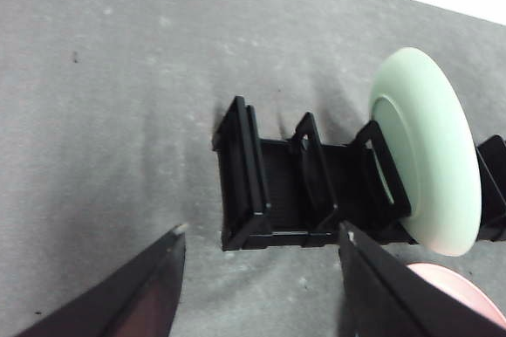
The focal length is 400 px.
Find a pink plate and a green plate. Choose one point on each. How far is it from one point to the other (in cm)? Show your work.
Pink plate: pixel (454, 284), depth ≈ 41.0 cm
Green plate: pixel (427, 149), depth ≈ 30.6 cm
Gap in the image plane ≈ 15.7 cm
Depth gap = 41.0 − 30.6 = 10.4 cm
Total distance = √(gap in the image plane² + depth gap²) = √(15.7² + 10.4²) = 18.8 cm
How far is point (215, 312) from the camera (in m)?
0.329
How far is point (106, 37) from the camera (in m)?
0.447
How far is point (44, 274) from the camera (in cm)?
29.8
